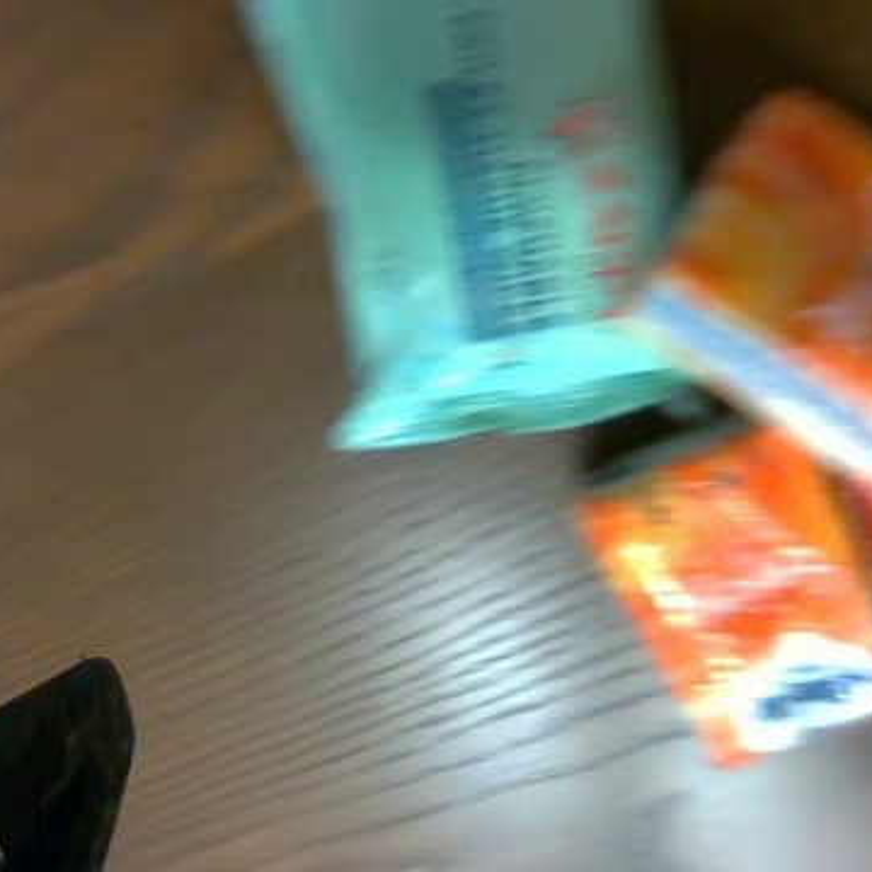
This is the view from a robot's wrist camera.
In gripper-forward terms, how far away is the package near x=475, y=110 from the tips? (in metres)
0.084 metres or so.
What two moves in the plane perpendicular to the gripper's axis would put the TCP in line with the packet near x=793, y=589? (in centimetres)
Move the gripper 6.0 centimetres right and 2.8 centimetres down.
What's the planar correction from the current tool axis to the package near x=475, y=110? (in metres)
Go 0.006 metres left and 0.065 metres up.
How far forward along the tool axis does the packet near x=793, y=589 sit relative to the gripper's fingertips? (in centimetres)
I'd say 6.6 centimetres.
